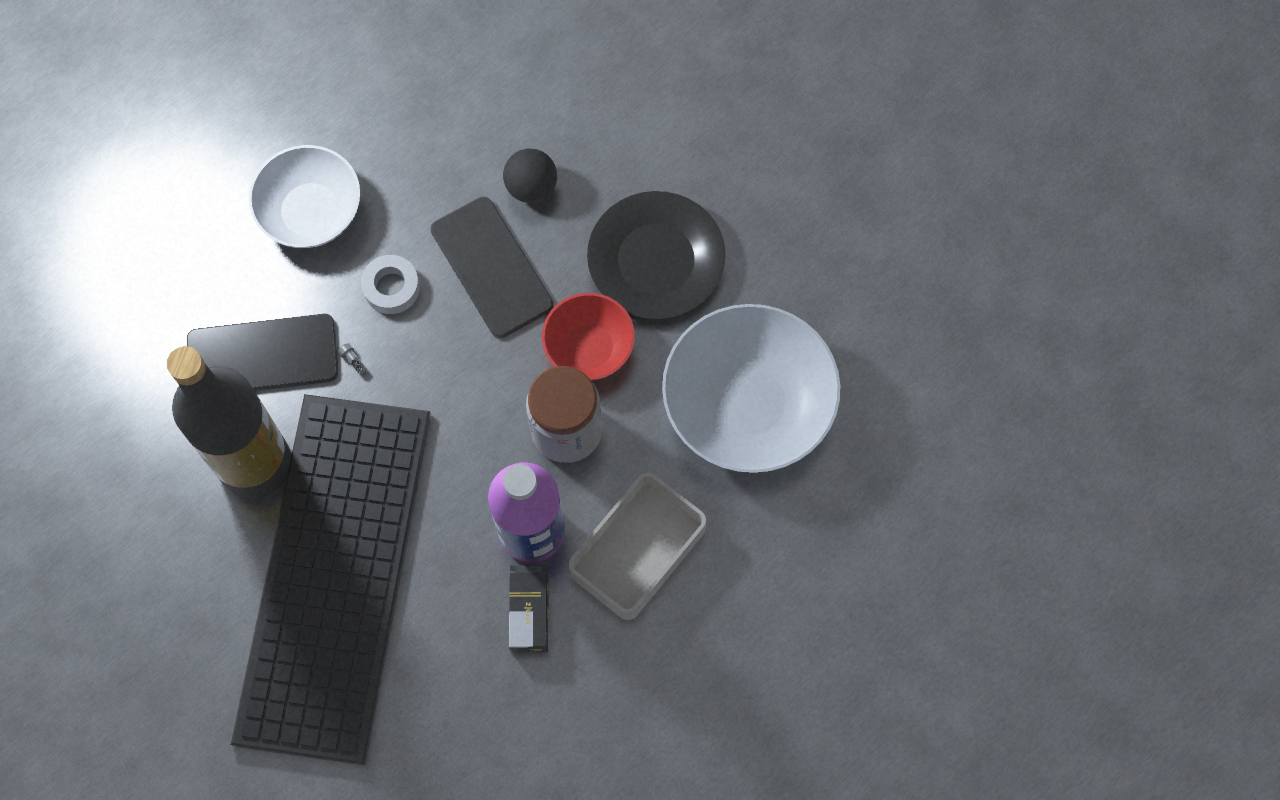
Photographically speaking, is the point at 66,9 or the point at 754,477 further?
the point at 66,9

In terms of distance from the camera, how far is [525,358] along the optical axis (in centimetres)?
195.0

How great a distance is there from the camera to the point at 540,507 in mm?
1751

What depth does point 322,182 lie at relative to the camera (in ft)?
6.587

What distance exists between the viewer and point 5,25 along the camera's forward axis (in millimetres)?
2077

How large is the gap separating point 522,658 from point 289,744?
9.32 inches

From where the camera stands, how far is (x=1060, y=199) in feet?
6.565

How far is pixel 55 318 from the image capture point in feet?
6.456

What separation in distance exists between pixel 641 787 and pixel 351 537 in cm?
37.6

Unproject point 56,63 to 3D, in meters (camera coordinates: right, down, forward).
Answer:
(-0.635, -0.366, 2.062)

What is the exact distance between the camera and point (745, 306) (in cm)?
191.5

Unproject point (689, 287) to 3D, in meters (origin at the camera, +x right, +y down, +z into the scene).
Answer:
(0.051, -0.117, 1.964)

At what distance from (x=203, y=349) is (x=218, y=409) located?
0.866 ft

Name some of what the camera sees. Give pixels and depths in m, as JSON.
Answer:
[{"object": "bottle", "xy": [227, 425], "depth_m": 1.717}, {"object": "bolt", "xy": [351, 357], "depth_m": 1.938}]

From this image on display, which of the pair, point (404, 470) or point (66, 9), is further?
point (66, 9)

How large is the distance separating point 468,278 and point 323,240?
0.503 feet

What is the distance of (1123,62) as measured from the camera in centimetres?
205.1
